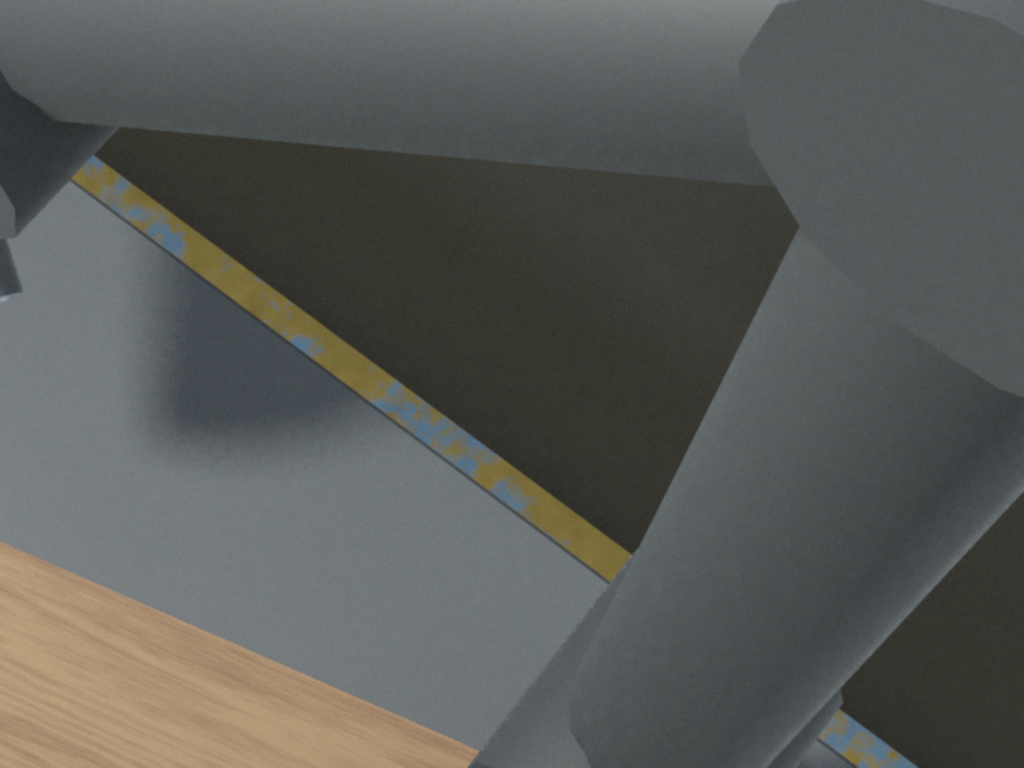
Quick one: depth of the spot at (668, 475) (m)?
1.77 m.
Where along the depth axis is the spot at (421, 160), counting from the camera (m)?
1.64 m.
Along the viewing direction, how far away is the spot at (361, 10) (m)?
0.42 m.
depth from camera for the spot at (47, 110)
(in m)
0.53 m.
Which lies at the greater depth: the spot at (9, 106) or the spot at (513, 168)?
The spot at (513, 168).
